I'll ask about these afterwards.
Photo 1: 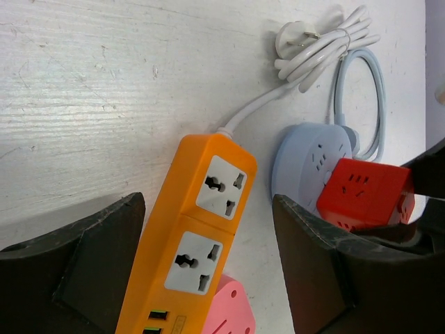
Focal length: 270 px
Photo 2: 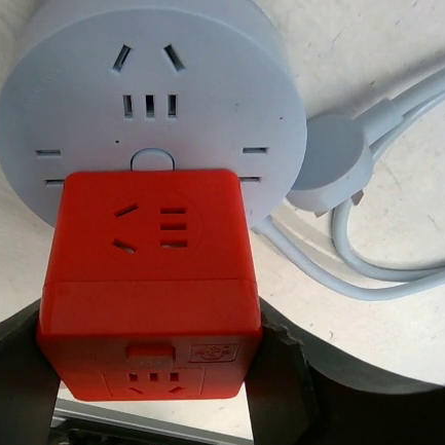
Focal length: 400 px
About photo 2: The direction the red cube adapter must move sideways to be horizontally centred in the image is right.
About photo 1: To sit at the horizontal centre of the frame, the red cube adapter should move left.
